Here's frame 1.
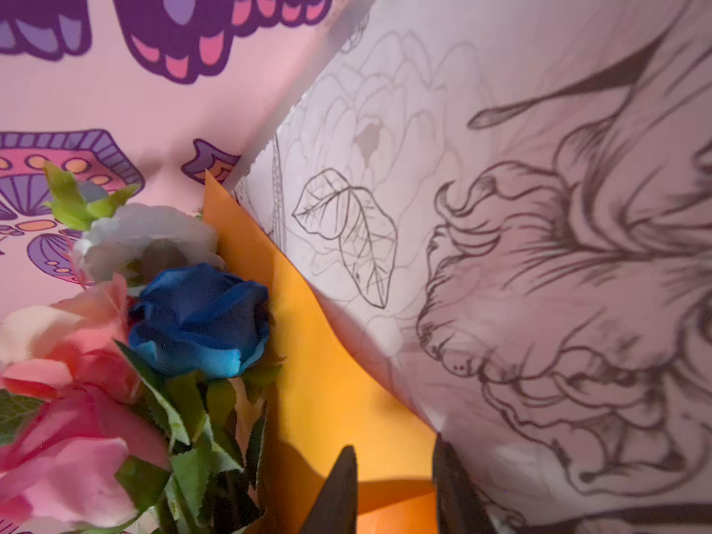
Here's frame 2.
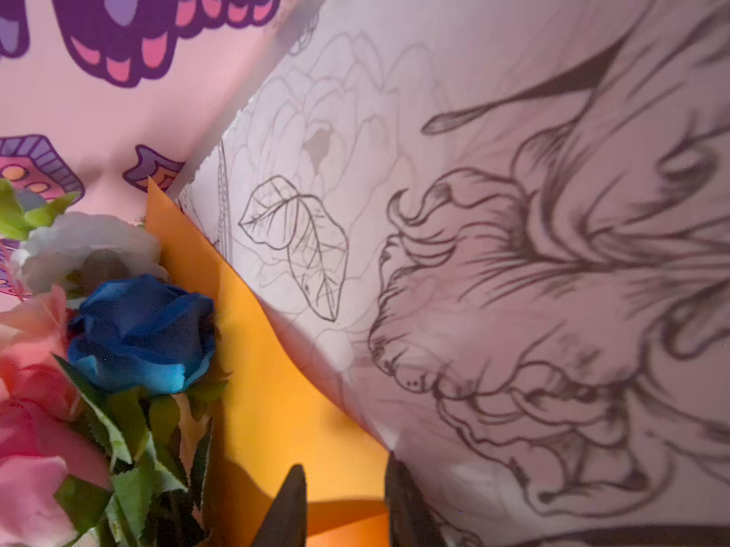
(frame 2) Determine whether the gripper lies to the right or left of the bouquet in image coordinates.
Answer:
right
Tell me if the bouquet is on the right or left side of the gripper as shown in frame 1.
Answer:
left
